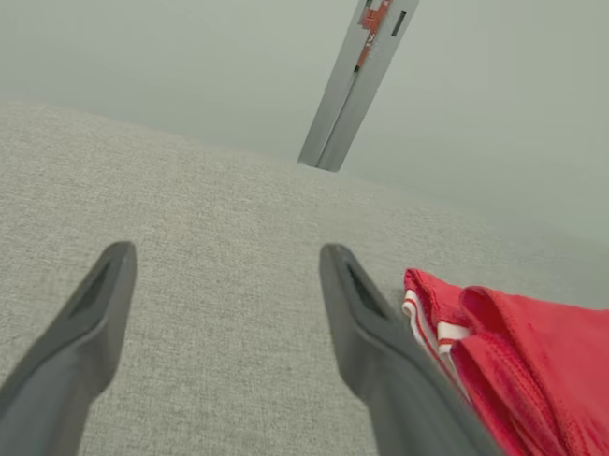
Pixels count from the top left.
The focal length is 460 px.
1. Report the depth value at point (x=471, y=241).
42.4 cm
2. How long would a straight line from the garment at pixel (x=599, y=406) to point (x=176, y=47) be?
62.9 cm
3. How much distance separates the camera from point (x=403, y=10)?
67.2 cm
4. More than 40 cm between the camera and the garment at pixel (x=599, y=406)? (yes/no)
No
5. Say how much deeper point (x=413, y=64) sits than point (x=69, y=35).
10.4 cm
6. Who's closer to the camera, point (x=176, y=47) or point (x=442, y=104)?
Point (x=176, y=47)
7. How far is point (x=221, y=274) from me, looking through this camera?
26.3 cm
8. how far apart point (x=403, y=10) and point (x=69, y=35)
48.0 cm
